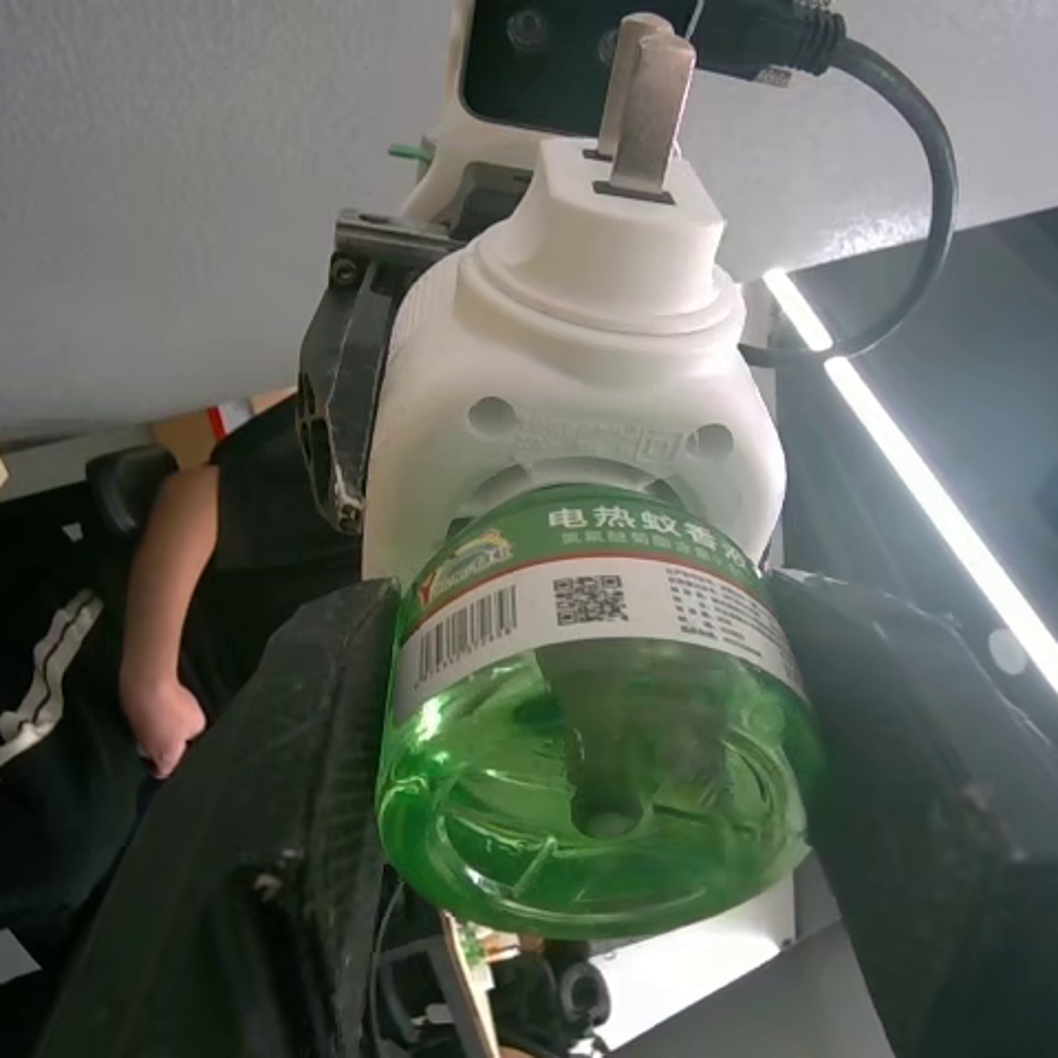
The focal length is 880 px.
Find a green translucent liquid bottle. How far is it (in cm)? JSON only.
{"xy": [598, 754], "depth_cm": 7.5}
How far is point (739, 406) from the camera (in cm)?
10.1
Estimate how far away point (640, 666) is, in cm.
7.1
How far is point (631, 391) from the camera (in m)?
0.10
